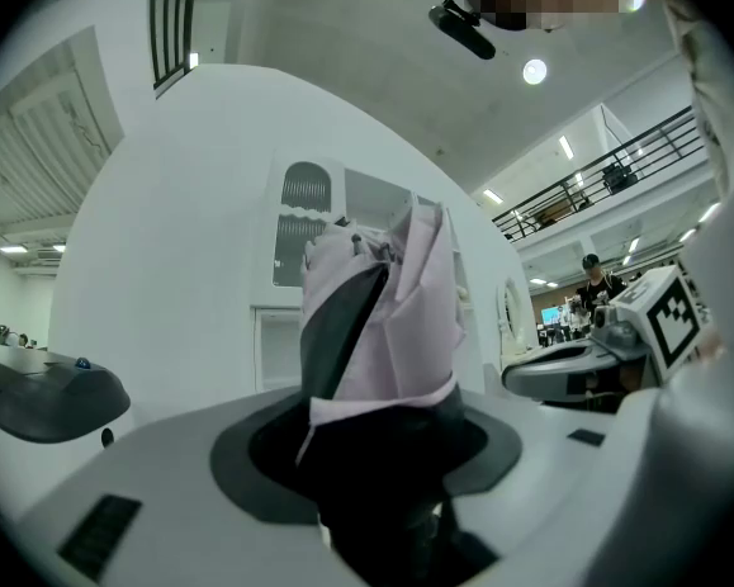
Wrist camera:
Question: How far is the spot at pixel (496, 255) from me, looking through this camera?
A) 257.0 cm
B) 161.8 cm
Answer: B

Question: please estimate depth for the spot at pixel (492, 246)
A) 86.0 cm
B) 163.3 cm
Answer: B

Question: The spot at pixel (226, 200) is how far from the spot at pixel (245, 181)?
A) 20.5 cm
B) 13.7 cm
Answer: B

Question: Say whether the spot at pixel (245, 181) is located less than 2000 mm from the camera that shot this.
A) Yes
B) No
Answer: A

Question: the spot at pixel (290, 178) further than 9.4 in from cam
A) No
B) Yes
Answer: B

